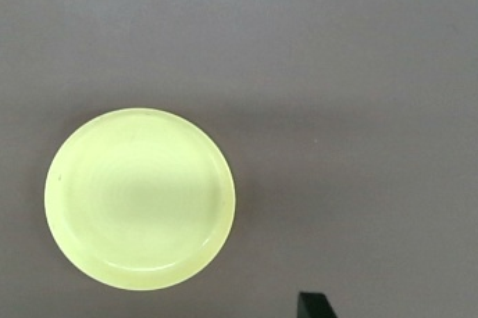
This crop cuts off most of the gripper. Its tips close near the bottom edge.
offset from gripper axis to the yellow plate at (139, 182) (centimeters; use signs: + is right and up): [-2, -6]
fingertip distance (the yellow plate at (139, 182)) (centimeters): 37
